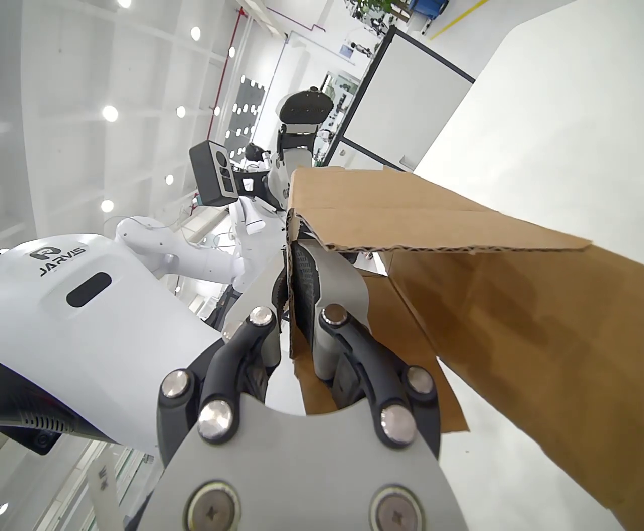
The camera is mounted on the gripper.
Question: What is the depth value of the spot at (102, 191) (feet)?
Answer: 12.4 ft

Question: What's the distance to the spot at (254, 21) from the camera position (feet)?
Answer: 17.4 ft

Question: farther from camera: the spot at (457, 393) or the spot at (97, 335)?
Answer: the spot at (97, 335)

